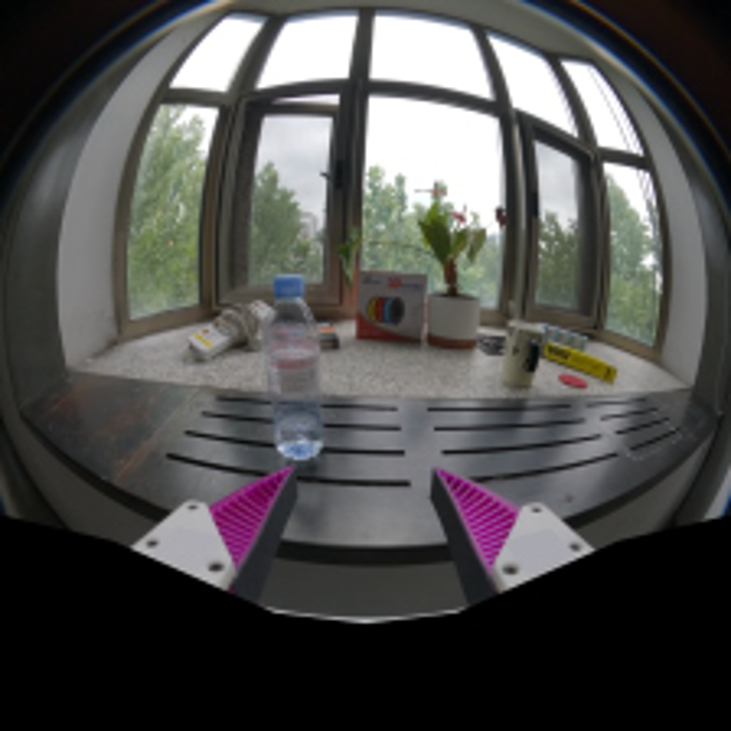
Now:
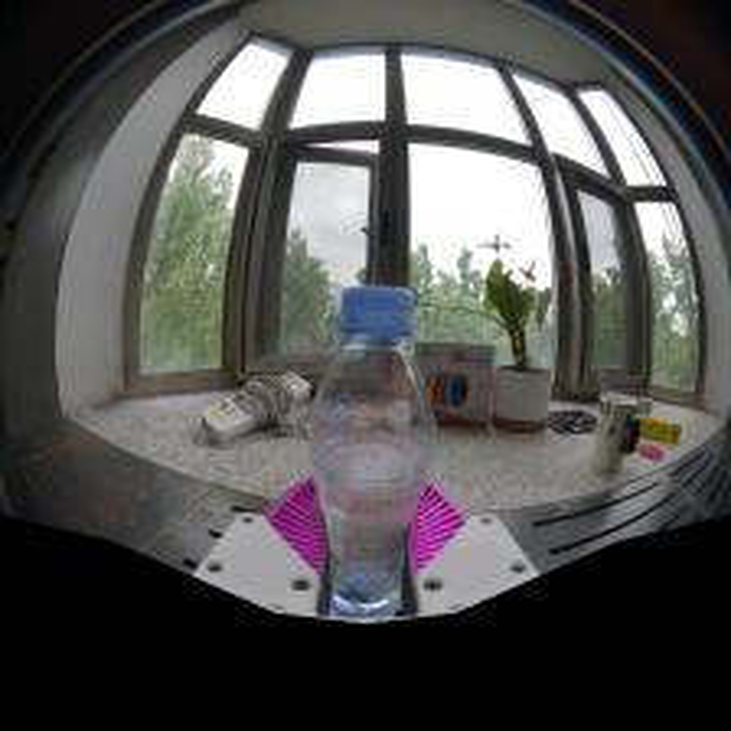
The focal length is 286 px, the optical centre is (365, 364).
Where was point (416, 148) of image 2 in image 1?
[376, 101]
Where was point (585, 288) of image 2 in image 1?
[532, 232]
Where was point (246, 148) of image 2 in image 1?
[216, 109]
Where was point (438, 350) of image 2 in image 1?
[377, 278]
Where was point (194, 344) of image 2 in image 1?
[170, 285]
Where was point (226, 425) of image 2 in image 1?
[208, 346]
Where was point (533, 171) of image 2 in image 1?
[492, 122]
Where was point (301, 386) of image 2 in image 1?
[267, 311]
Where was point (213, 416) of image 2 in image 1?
[198, 340]
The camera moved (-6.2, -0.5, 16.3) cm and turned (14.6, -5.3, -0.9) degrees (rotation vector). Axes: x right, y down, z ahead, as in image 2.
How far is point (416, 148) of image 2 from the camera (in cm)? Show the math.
Same point in image 1: (376, 101)
Lens distortion: too large to triangulate
Depth by eye ~ 95.3 cm
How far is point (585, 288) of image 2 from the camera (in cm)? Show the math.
Same point in image 1: (532, 232)
Lens distortion: too large to triangulate
Depth by eye ~ 84.4 cm
